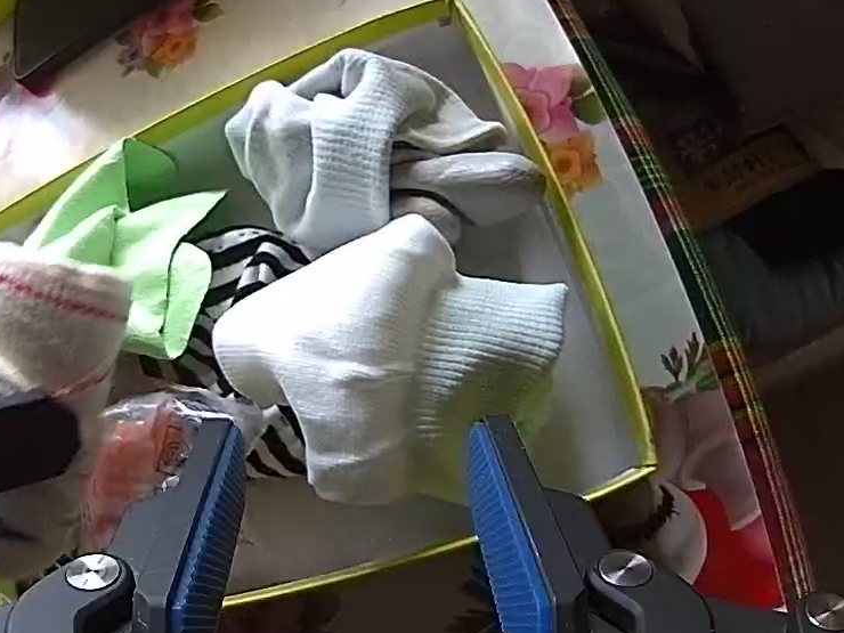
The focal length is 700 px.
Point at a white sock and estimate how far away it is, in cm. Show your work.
Pixel: (387, 352)
Endpoints: (307, 459), (451, 253)
Apparent span = √((451 − 307)² + (459 − 253)²) = 251 px
Physical span ≈ 5.7 cm
Depth = focal length × physical span ÷ apparent span = 700 × 5.7 ÷ 251 = 15.9 cm
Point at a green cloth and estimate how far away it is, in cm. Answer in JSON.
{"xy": [121, 213], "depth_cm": 21.0}
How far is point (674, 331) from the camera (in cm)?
17.7
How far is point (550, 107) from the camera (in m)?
0.214
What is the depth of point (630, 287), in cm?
18.6
